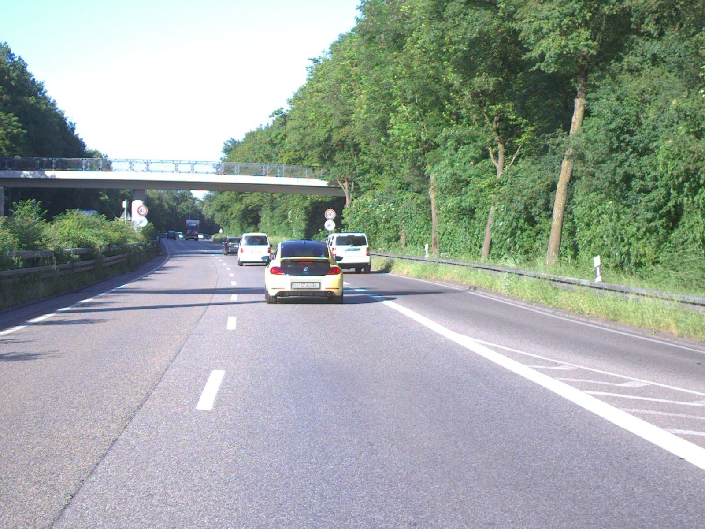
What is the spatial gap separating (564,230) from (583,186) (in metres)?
2.50

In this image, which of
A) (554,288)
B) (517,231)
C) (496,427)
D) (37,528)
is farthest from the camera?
(517,231)

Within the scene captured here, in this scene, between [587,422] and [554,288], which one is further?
[554,288]

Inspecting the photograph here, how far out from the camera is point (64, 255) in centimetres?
4308

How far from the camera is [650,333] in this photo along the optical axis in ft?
89.0

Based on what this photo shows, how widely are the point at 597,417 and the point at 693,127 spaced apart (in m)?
20.0

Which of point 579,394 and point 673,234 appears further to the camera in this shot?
point 673,234

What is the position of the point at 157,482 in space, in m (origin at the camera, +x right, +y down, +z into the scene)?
(-1.21, 1.34, 9.34)

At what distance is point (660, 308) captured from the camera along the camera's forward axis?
27.9 m

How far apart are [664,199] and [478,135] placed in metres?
28.0

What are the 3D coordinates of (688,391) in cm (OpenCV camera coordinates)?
(359, 135, 1617)

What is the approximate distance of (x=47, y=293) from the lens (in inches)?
1377

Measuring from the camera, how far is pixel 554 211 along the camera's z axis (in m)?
52.3

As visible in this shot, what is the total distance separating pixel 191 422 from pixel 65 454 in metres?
2.03

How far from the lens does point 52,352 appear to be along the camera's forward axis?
1940 cm

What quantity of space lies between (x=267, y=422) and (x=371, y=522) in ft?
14.3

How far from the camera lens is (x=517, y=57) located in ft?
190

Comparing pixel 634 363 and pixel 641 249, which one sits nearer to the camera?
pixel 634 363

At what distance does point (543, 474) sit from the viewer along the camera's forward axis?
9791mm

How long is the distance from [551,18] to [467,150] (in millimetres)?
23287

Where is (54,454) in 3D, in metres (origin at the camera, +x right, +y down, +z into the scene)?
(-2.06, 1.30, 10.41)

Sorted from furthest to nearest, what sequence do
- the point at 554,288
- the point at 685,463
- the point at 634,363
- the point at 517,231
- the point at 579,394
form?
the point at 517,231 > the point at 554,288 > the point at 634,363 > the point at 579,394 > the point at 685,463

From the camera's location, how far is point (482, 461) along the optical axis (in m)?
10.4
